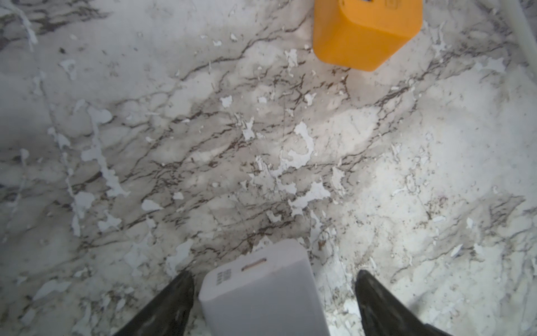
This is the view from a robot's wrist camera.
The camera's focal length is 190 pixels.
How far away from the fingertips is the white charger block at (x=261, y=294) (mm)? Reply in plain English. The gap is 18 mm.
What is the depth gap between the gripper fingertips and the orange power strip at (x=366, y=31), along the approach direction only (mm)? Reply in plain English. 50 mm or so.
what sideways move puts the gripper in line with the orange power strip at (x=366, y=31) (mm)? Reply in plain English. Maybe 47 mm to the right.
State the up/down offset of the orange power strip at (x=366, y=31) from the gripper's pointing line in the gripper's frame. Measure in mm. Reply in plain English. Go 104 mm up.
